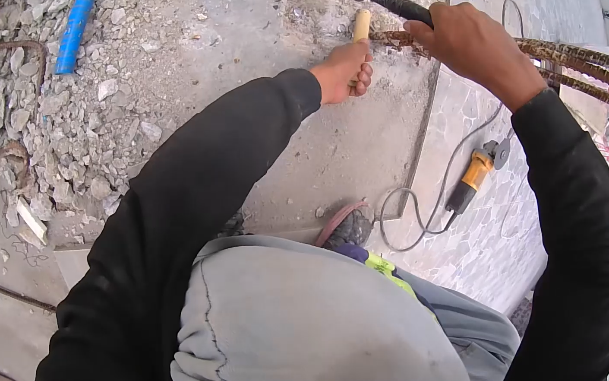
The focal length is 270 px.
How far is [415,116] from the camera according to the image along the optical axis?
1.882 feet

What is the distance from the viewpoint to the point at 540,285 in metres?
0.184

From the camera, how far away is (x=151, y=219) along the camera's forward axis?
153 mm

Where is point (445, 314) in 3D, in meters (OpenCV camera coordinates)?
(0.206, 0.179, 0.320)

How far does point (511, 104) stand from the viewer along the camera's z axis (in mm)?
173

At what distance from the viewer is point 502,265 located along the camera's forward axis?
145.0cm

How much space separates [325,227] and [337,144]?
174mm

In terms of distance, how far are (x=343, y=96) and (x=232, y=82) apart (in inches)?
6.96

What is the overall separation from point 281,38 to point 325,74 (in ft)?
0.449

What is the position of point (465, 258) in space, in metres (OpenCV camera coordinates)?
(0.704, 0.288, 0.988)

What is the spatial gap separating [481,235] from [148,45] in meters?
1.290

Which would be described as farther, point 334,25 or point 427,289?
point 334,25

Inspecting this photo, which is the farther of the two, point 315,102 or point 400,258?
point 400,258

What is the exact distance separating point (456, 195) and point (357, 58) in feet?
1.880

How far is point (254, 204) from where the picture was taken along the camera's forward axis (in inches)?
19.85

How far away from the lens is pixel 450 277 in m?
0.984

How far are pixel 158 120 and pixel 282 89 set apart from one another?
216 mm

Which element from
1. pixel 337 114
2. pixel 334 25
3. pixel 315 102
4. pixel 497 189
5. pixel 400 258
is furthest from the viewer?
pixel 497 189

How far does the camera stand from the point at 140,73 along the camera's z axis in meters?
0.320

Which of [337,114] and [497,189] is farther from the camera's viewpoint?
[497,189]

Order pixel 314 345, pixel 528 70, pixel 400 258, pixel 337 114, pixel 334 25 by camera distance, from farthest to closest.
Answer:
pixel 400 258, pixel 337 114, pixel 334 25, pixel 528 70, pixel 314 345

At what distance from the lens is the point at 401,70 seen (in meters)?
0.515

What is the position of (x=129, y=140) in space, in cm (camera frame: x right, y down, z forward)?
(-27.2, -8.3, 34.6)
